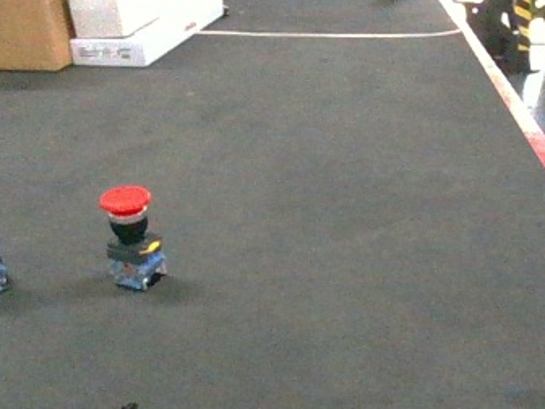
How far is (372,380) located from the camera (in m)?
0.424

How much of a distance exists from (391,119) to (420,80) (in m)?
0.208

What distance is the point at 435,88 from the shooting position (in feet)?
3.523

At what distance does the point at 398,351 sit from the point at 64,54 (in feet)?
3.166

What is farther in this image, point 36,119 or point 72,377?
point 36,119

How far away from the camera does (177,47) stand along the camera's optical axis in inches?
53.78

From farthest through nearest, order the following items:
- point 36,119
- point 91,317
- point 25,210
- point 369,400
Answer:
1. point 36,119
2. point 25,210
3. point 91,317
4. point 369,400

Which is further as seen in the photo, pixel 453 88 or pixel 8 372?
pixel 453 88

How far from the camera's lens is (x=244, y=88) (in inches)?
43.24

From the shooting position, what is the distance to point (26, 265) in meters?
0.589

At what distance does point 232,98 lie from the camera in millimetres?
1053

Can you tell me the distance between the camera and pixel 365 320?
49.1cm

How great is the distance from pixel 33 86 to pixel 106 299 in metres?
0.700

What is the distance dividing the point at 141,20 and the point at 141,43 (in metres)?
0.093

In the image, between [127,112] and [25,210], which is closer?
[25,210]

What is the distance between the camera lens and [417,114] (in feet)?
3.142

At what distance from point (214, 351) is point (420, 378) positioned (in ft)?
0.481

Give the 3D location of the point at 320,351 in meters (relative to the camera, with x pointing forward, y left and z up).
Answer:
(0.458, -0.034, -0.105)

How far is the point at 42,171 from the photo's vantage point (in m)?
0.803

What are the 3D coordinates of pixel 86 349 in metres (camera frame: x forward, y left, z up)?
(0.471, 0.131, -0.104)

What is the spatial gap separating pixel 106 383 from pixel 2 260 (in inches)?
6.50

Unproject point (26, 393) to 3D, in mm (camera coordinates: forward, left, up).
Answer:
(432, 159, -124)

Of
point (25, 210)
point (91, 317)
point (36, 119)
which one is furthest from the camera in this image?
point (36, 119)
